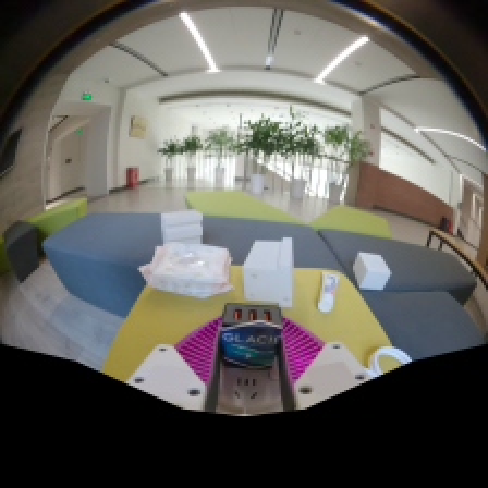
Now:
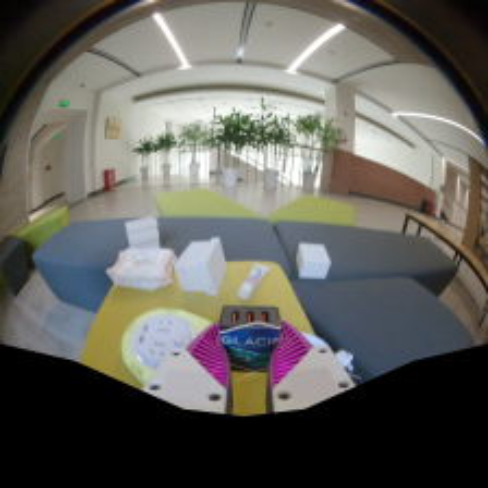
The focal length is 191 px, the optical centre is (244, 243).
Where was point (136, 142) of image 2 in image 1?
[161, 143]
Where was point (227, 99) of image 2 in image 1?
[254, 106]
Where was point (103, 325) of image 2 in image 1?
[132, 344]
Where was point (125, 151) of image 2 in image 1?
[149, 151]
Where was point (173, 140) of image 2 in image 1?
[199, 144]
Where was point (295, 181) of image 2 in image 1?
[321, 193]
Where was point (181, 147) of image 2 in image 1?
[207, 151]
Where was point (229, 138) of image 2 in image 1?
[258, 144]
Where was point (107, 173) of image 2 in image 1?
[131, 171]
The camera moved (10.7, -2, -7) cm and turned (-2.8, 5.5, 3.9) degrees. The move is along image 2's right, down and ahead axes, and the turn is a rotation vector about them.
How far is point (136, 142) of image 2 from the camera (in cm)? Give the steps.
Match in image 1: (161, 143)
Lens distortion: too large to triangulate
Depth by eye: about 487.7 cm
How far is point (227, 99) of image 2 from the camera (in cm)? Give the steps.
Match in image 1: (254, 106)
Lens distortion: too large to triangulate
Depth by eye: about 487.9 cm
